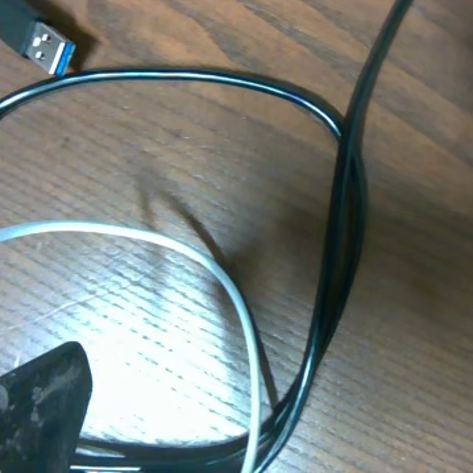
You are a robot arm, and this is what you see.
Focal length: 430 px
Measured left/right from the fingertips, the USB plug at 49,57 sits 79 millimeters to the left.
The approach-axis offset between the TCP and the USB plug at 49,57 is 74 millimeters.
